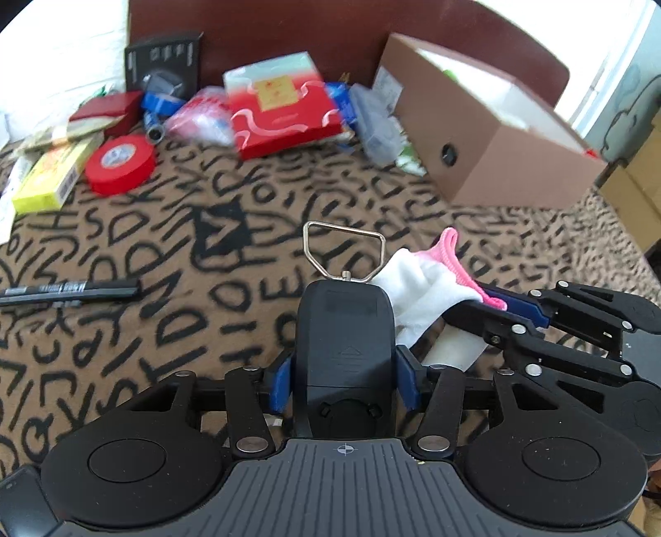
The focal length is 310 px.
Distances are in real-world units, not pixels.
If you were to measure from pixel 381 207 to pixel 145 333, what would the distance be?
224 millimetres

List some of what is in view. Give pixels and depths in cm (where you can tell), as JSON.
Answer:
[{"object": "yellow box", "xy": [50, 178]}, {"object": "red tape roll", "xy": [120, 165], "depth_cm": 21.3}, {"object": "red flat package", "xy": [285, 112], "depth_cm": 26.8}, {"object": "metal ring", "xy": [343, 252]}, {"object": "cardboard box", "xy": [475, 136], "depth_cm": 26.6}, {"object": "patterned blanket", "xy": [207, 289], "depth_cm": 19.3}]

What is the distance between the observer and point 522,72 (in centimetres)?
45.7

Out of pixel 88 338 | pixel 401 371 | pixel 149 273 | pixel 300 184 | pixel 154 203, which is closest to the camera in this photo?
pixel 401 371

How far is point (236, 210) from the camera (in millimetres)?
237

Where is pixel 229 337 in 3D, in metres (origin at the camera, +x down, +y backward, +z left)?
(0.036, -0.179, 0.070)

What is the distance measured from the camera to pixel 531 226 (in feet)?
1.171

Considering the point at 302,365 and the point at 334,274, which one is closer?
the point at 302,365

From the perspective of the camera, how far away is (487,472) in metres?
0.048

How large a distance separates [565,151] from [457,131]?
0.492ft

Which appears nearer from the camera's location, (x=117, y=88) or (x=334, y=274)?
(x=334, y=274)

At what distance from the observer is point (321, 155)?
313 millimetres

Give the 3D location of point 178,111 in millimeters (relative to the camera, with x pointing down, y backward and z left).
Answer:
(-183, -267, 179)

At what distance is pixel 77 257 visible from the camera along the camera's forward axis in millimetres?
174

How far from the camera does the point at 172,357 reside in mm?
161

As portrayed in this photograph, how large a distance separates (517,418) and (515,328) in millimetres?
82

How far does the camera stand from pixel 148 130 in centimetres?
23.4

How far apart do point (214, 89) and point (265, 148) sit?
0.143 m
